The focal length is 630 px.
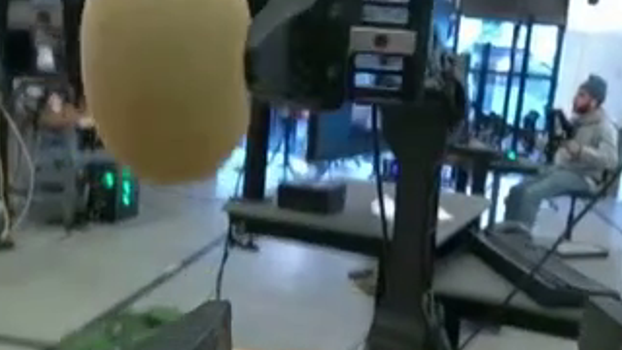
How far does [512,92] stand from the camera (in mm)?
5352

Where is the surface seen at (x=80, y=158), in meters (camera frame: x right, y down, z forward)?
(-1.851, -0.126, 5.192)

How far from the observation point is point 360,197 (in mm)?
1429

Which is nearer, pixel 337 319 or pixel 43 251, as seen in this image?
pixel 337 319

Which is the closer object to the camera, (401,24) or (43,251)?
(401,24)

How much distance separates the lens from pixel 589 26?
542.5cm

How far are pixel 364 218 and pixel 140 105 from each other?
1116 millimetres

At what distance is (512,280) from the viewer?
1.151 meters

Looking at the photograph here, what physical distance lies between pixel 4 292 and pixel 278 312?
4.945 ft

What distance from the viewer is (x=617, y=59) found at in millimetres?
5268

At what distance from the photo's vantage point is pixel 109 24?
0.602ft

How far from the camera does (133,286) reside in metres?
3.740

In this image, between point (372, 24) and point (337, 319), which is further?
point (337, 319)

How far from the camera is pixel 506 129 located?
17.305 feet

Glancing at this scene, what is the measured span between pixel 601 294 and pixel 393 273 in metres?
0.546

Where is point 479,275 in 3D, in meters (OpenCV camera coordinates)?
(0.330, 0.196, 1.208)

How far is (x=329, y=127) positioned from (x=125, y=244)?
3761mm

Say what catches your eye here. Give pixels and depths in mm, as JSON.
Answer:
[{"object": "held fruit", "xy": [166, 59], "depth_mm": 183}]
